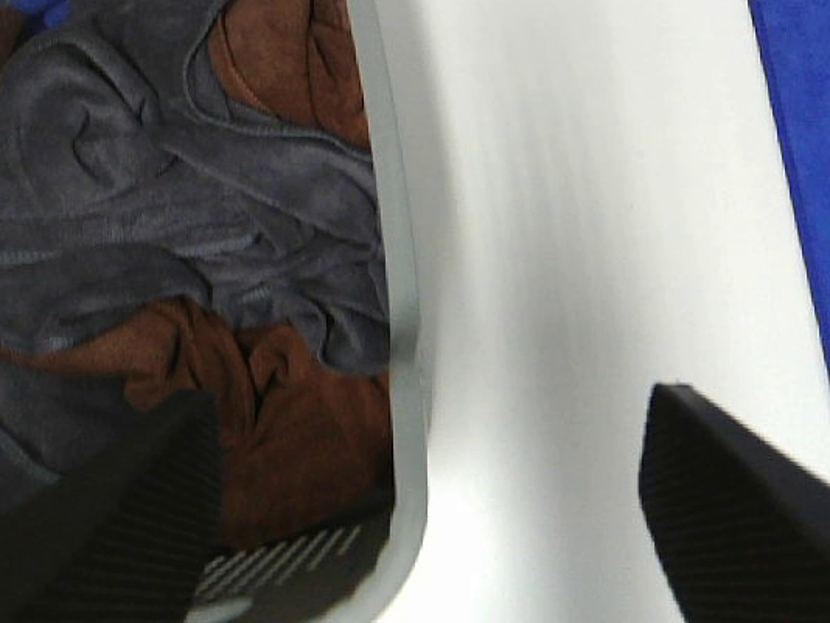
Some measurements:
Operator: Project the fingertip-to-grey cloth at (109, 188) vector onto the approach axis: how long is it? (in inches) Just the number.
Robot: 10.5
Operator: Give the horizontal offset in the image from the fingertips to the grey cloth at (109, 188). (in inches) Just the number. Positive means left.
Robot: 6.1
